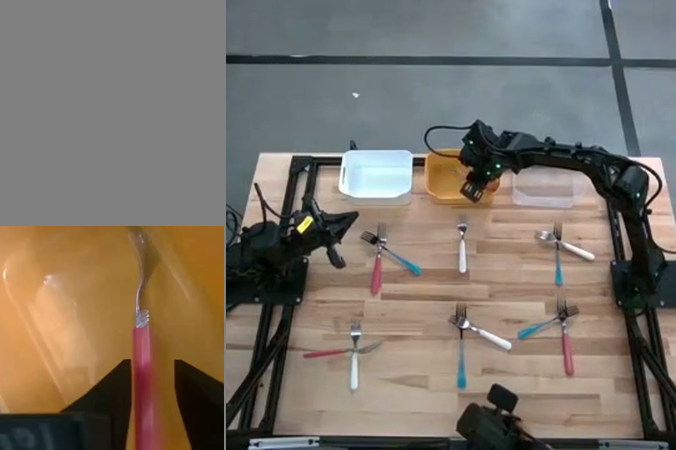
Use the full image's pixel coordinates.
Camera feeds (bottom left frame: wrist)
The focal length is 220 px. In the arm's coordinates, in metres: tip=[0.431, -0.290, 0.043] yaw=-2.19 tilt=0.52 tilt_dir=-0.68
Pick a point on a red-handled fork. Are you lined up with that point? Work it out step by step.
Red-handled fork: pixel (142, 351)
Spot straight below the gripper: (152, 367)
Gap right in the image ≈ -0.005 m
Gap up in the image ≈ 0.009 m
Image right, in the arm's axes = (cos(yaw), sin(yaw)) = (cos(-2.19), sin(-2.19)) = (-0.580, -0.814)
Image up, in the arm's axes = (-sin(yaw), cos(yaw)) = (0.814, -0.580)
Move = gap right × image right + gap up × image up = -0.005 × (-0.580, -0.814) + 0.009 × (0.814, -0.580) = (0.010, -0.001) m
Goal = tip + move = (0.431, -0.290) + (0.010, -0.001) = (0.441, -0.291) m
Distance to move = √(0.010² + (-0.001)²) = 0.010 m
Lined up (within 0.02 m)? 0.010 < 0.02, so yes
